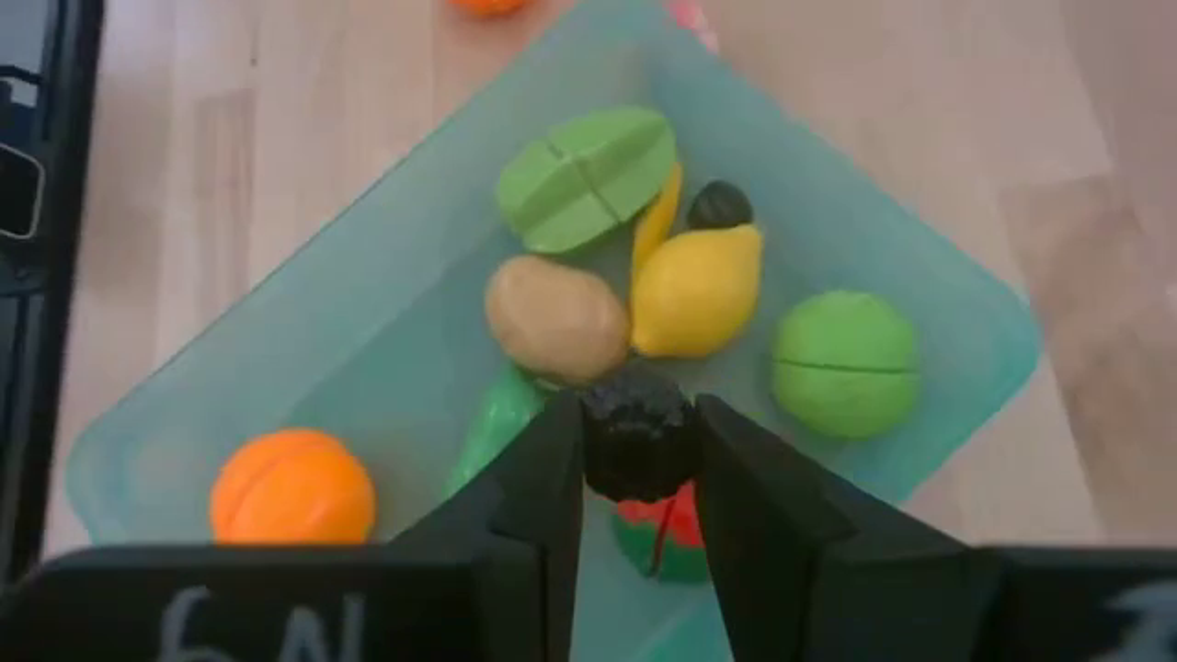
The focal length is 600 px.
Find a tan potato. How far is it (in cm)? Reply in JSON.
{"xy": [558, 317], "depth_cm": 21.4}
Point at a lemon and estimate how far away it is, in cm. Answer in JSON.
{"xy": [699, 287], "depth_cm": 20.6}
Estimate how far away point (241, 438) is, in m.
0.258
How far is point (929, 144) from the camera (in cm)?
25.6
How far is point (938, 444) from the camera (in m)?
0.219
